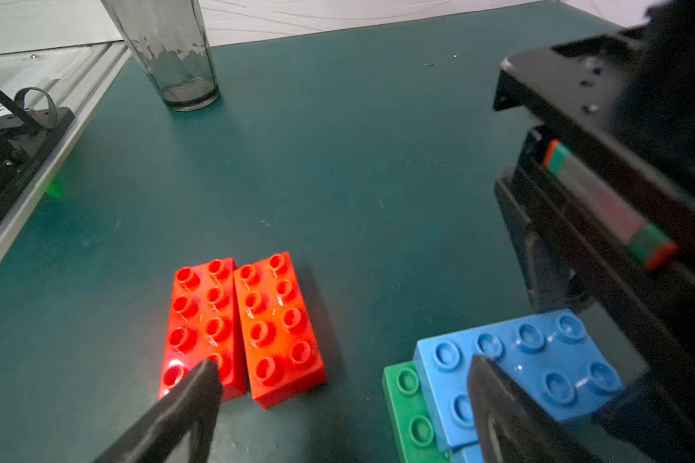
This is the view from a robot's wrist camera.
**Question:** In the photo, do the fingertips sit to the right or to the left of the blue brick near 545,350?
A: left
B: right
**Answer:** A

**Question:** The green building block near 417,440 right or left of gripper?
A: right
B: left
**Answer:** A

**Question:** Vertically in the image, from the green building block near 417,440 to the blue brick near 545,350: up or down?
A: up
B: down
**Answer:** A

